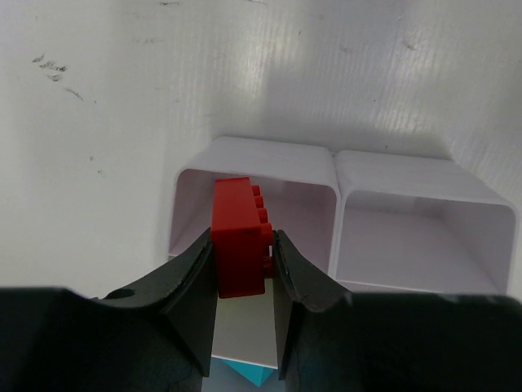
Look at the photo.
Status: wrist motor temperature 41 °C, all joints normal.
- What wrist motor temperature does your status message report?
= The wrist motor temperature is reported as 41 °C.
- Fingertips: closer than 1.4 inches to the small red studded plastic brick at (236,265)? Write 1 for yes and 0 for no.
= 1
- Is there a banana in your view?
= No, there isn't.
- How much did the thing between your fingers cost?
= I can't tell from the photo.
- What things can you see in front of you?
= A red studded brick, white open compartments, a scuffed pale surface, something turquoise, and black gripper fingers.
